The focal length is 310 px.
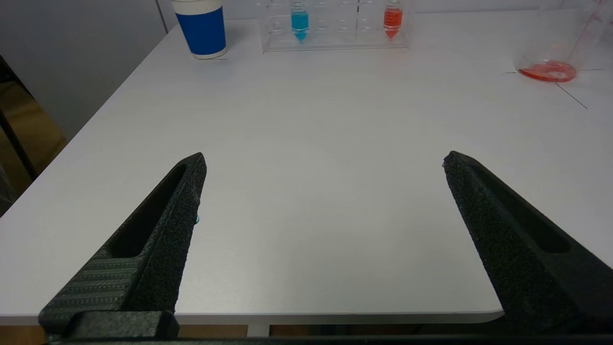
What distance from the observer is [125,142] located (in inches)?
13.72

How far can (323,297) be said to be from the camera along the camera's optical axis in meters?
0.212

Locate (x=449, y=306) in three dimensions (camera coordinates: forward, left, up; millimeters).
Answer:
(203, -97, -90)

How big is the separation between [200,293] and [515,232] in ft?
0.661

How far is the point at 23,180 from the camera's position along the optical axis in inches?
55.76

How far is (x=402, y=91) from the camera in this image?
397 mm

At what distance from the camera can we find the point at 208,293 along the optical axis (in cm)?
21.8

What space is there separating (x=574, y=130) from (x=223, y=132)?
38.2 cm

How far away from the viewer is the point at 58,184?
0.304 m

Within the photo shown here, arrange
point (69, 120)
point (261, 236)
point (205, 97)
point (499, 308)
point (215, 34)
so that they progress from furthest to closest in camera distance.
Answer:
point (69, 120) → point (215, 34) → point (205, 97) → point (261, 236) → point (499, 308)

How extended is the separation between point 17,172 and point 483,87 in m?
1.911

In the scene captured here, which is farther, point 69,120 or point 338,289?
point 69,120

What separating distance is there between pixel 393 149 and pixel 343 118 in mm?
74

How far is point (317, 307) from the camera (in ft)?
0.680

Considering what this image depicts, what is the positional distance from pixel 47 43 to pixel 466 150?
934 mm

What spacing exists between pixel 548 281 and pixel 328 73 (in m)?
0.410

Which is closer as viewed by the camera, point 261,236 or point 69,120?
point 261,236

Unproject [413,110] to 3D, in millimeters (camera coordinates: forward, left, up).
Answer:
(365, -131, 70)

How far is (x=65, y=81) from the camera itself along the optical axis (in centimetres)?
81.4

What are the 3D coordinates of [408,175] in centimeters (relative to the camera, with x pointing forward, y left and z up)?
(29.0, -9.9, -0.5)

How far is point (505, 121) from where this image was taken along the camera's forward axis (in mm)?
343

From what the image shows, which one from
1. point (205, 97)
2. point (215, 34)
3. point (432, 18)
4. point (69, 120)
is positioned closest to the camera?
point (205, 97)

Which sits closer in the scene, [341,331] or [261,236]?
[341,331]
